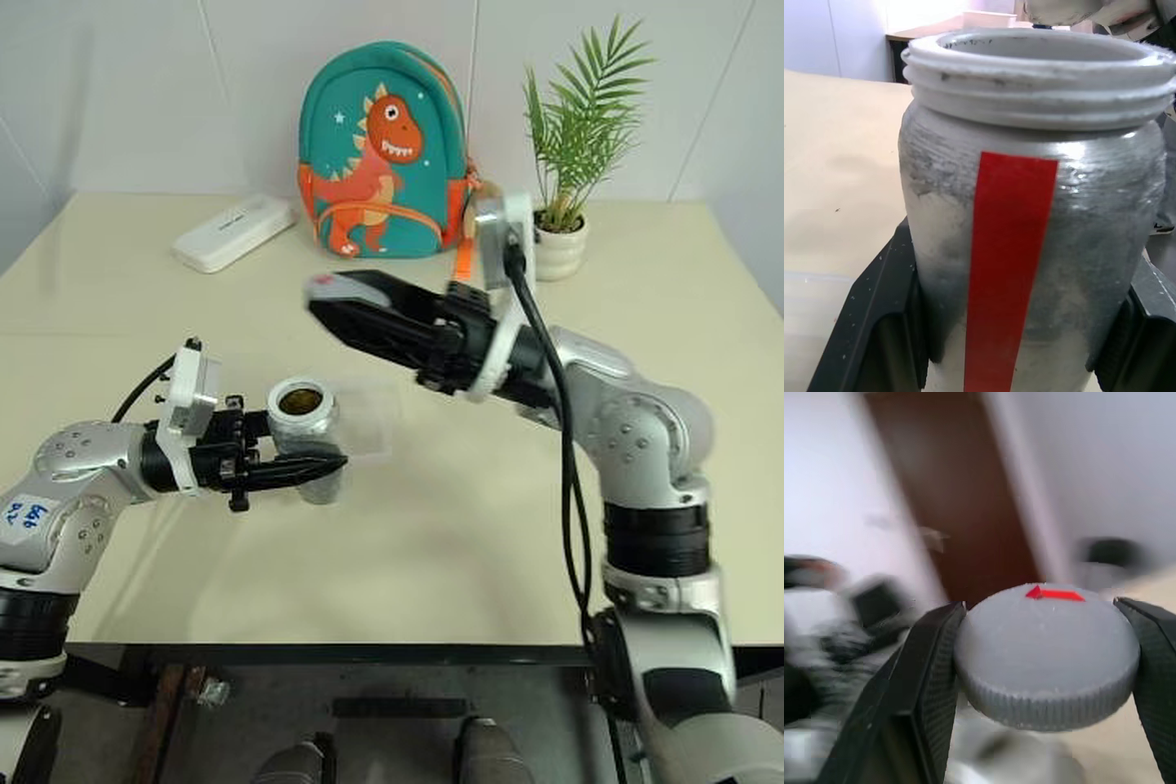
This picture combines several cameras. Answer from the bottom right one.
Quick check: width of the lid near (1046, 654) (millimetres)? 46 mm
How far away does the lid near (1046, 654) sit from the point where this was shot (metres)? 0.081 m
